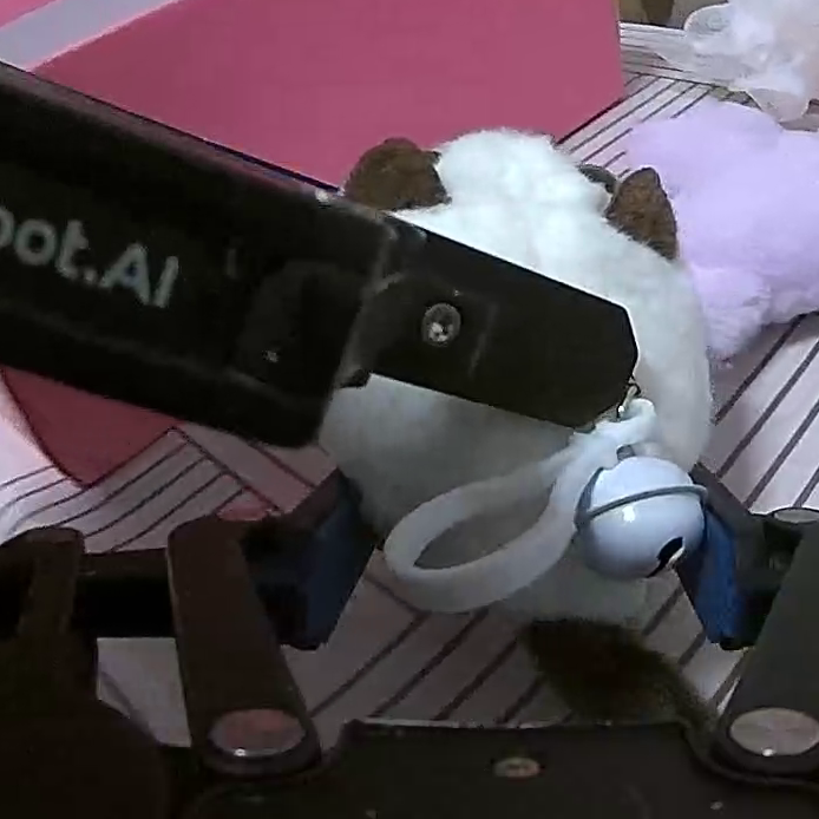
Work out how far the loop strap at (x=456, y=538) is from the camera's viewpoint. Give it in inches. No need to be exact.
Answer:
5
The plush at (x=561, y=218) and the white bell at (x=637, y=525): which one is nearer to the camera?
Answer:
white bell
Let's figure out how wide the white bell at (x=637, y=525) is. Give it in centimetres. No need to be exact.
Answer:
2
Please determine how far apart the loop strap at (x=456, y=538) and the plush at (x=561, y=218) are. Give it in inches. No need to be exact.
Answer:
2
